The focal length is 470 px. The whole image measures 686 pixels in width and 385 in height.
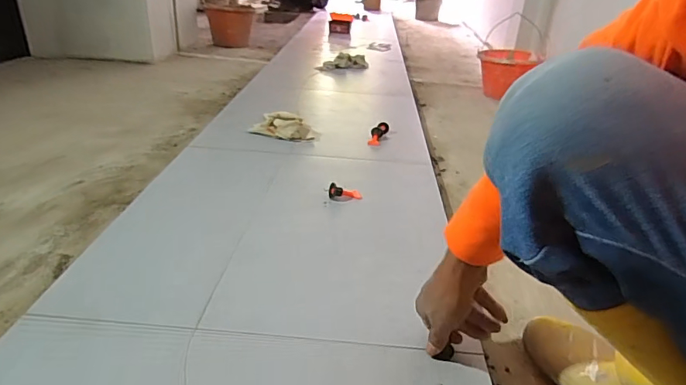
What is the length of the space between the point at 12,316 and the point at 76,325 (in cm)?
12.9

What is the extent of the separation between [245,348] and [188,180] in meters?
0.462

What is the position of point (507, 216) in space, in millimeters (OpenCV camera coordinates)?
(113, 16, 320)

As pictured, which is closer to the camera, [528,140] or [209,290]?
[528,140]

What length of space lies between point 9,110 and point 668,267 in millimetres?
1570

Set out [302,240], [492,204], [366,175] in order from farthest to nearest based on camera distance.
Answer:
[366,175] → [302,240] → [492,204]

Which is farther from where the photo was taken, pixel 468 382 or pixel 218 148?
pixel 218 148

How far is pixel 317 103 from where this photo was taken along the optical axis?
147.8 centimetres

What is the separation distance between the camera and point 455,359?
59.0 centimetres

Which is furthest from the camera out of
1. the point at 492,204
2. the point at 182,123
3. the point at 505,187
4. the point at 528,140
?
the point at 182,123

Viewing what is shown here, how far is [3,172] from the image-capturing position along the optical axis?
3.321 feet

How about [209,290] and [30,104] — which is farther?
[30,104]

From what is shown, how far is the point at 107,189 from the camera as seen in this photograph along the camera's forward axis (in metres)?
0.974

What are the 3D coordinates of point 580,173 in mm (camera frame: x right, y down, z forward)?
(144, -12, 283)

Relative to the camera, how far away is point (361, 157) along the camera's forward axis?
45.27 inches

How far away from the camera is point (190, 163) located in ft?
3.370

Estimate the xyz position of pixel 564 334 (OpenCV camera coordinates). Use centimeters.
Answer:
(27.9, 17.9, 58.9)

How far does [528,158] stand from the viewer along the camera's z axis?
0.961ft

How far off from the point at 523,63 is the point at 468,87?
276mm

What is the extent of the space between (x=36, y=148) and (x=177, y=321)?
77.1 centimetres

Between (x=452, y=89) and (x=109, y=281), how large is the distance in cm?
154.6

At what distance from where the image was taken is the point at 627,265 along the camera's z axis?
11.61 inches

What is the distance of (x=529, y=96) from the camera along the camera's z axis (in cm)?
29.8
